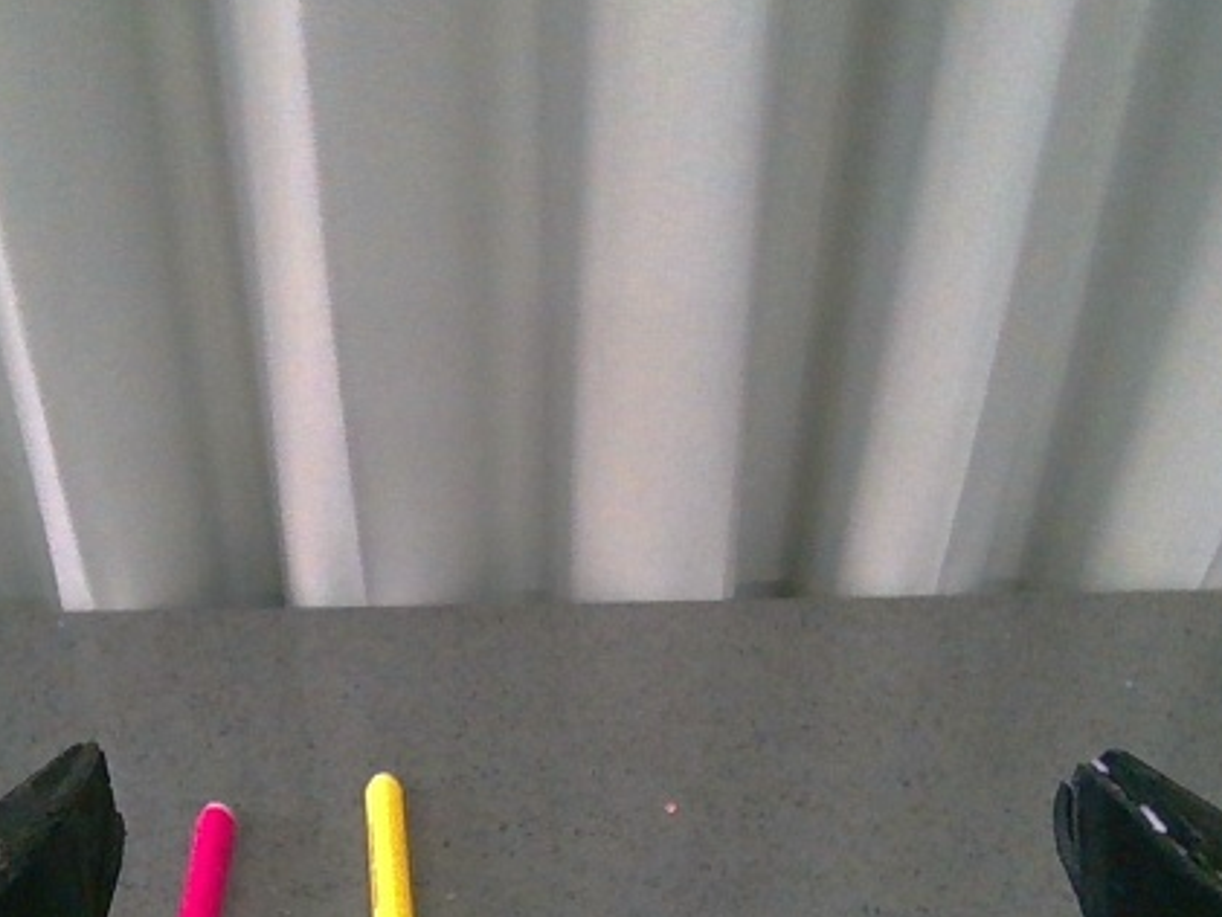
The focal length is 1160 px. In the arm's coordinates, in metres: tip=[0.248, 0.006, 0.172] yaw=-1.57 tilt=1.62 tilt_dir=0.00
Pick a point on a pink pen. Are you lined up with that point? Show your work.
Pink pen: at (201, 903)
Where the gripper would land if it went straight down: below the image
Gap right in the image ≈ -0.122 m
Gap up in the image ≈ 0.252 m
Image right, in the arm's axes = (cos(yaw), sin(yaw)) = (cos(-1.57), sin(-1.57)) = (0.001, -1.000)
Image up, in the arm's axes = (-sin(yaw), cos(yaw)) = (1.000, 0.001)
Move = gap right · image right + gap up · image up = -0.122 · (0.001, -1.000) + 0.252 · (1.000, 0.001) = (0.252, 0.122) m
Goal = tip + move = (0.248, 0.006) + (0.252, 0.122) = (0.500, 0.128) m
Distance to move = √(0.252² + 0.122²) = 0.280 m
Lined up (within 0.02 m)? 0.280 ≥ 0.02, so no
